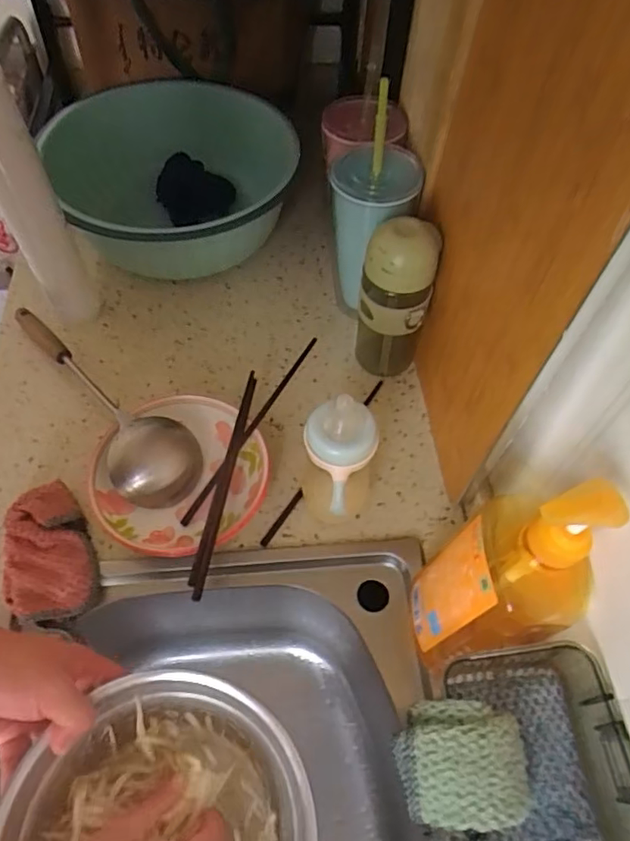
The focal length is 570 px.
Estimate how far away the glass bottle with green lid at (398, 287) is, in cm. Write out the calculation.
Edges: (411, 216), (377, 376)
Actual size ≈ 18.4 cm
Size in the image = sqrt((411 - 377)^2 + (376 - 216)^2) = 164 px
Depth = focal length * actual size / size in the image = 570 * 18.4 / 164 = 64.0 cm
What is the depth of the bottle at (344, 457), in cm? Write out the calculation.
Edges: (341, 394), (339, 520)
Actual size ≈ 11.9 cm
Size in the image = sqrt((341 - 339)^2 + (520 - 394)^2) = 126 px
Depth = focal length * actual size / size in the image = 570 * 11.9 / 126 = 53.8 cm
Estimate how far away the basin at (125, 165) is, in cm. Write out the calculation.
Edges: (36, 147), (300, 147)
Actual size ≈ 36.5 cm
Size in the image = 300 - 36 = 264 px
Depth = focal length * actual size / size in the image = 570 * 36.5 / 264 = 78.8 cm
